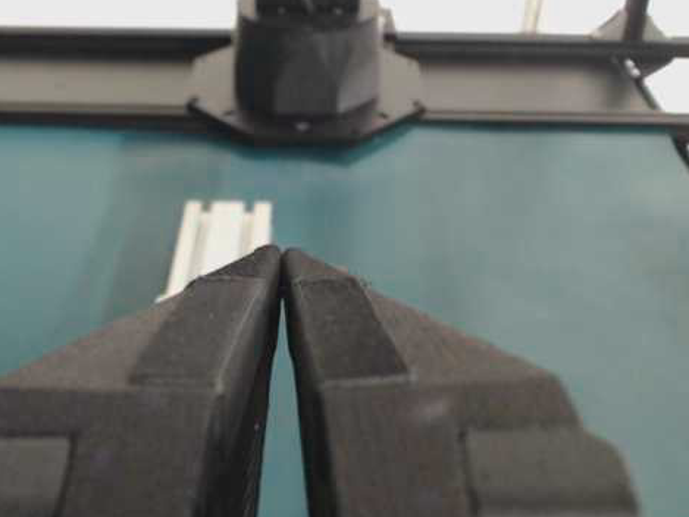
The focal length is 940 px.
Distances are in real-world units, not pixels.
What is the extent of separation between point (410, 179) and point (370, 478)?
58.7 cm

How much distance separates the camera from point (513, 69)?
0.85 meters

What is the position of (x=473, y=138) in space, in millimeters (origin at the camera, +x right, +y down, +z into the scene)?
(100, -93, 728)

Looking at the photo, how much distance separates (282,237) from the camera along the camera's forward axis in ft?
1.96

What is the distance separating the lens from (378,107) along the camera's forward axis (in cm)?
73.6

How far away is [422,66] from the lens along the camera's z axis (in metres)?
0.85

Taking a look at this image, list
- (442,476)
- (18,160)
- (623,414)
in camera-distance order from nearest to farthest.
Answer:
(442,476) → (623,414) → (18,160)

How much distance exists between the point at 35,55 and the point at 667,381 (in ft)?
2.03

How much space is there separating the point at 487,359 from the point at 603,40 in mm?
840

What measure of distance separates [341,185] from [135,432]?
576mm

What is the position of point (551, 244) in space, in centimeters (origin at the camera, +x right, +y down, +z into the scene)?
(13.2, -0.9, 60.3)

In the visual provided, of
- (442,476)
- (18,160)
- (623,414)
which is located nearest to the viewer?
(442,476)

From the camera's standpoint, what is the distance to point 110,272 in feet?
1.83

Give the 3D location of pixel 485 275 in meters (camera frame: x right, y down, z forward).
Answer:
(0.085, 0.010, 0.571)

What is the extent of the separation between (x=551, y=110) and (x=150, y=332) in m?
0.69

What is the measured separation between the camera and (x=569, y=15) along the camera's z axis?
1032 millimetres

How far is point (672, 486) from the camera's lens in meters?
0.44

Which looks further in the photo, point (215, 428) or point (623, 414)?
point (623, 414)

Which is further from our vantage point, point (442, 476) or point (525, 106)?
point (525, 106)

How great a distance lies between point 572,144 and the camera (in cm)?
72.2

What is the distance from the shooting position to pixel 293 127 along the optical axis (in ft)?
2.30

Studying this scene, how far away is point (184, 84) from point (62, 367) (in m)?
0.72
